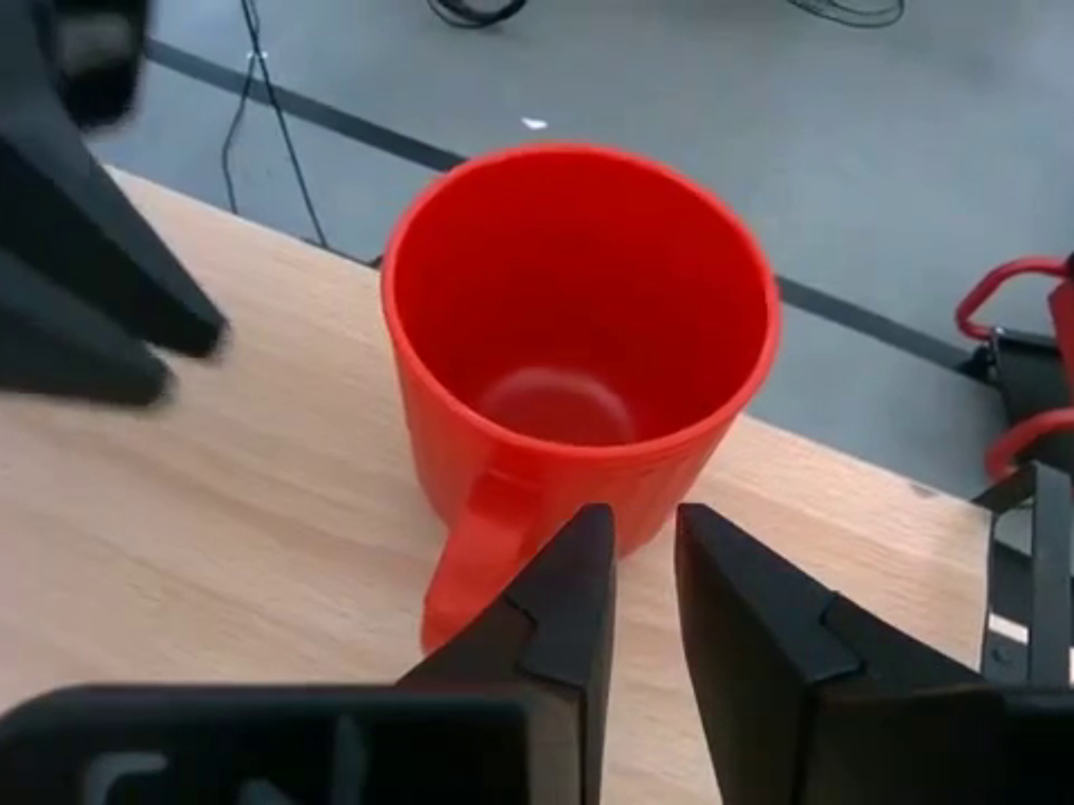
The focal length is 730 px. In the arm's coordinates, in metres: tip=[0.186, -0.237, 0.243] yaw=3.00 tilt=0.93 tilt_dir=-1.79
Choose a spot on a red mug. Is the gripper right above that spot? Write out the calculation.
Red mug: at (582, 300)
Going straight down, the gripper lands at: (582, 686)
Offset right in the image: about -0.004 m
Offset up in the image: about 0.102 m
Image right, in the arm's axes = (cos(yaw), sin(yaw)) = (cos(3.00), sin(3.00)) = (-0.990, 0.141)
Image up, in the arm's axes = (-sin(yaw), cos(yaw)) = (-0.141, -0.990)
Move = offset right * image right + offset up * image up = -0.004 * (-0.990, 0.141) + 0.102 * (-0.141, -0.990) = (-0.010, -0.102) m
Goal = tip + move = (0.186, -0.237) + (-0.010, -0.102) = (0.176, -0.339) m
Length of the move = sqrt((-0.010)^2 + (-0.102)^2) = 0.102 m
Lined up (within 0.02 m)? 0.102 >= 0.02, so no
